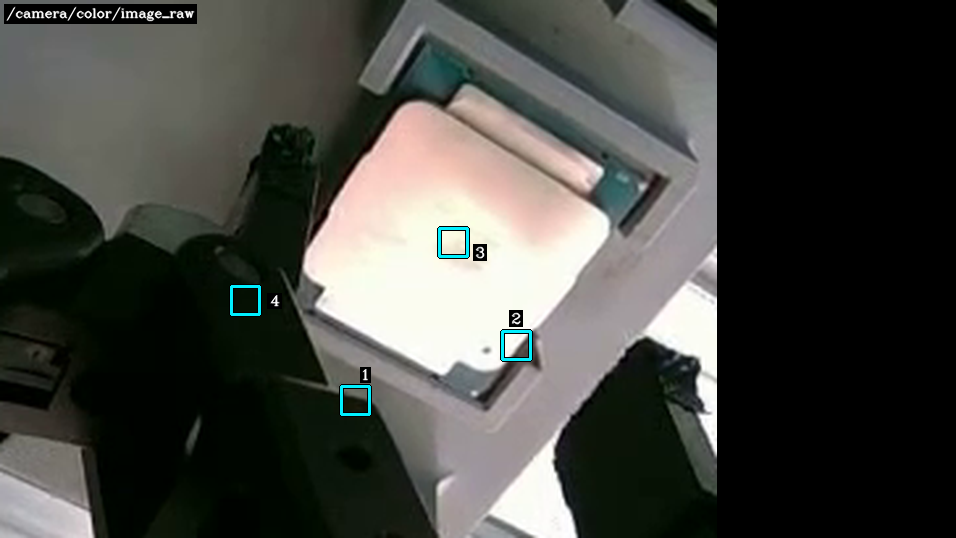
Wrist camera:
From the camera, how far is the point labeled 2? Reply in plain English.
Approximately 19.0 centimetres.

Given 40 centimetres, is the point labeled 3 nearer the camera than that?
Yes.

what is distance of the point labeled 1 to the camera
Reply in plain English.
Roughly 9.4 centimetres from the viewpoint.

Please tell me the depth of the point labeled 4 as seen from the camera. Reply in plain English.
The depth is 10.7 centimetres.

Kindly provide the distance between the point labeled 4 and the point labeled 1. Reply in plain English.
Roughly 1.9 centimetres in a straight line.

